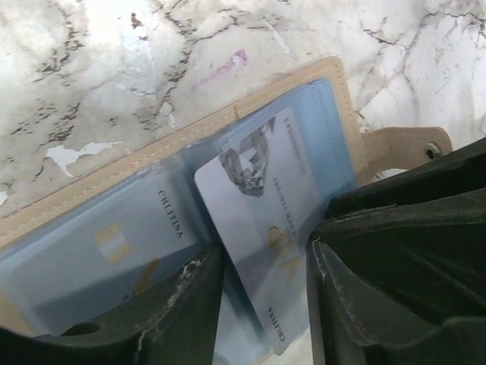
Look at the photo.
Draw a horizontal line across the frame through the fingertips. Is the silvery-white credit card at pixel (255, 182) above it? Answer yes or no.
Yes.

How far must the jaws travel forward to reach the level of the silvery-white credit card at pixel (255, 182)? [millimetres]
The silvery-white credit card at pixel (255, 182) is 21 mm ahead.

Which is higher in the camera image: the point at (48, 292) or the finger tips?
The finger tips are higher in the camera image.

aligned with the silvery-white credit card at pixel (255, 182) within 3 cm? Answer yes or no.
Yes.

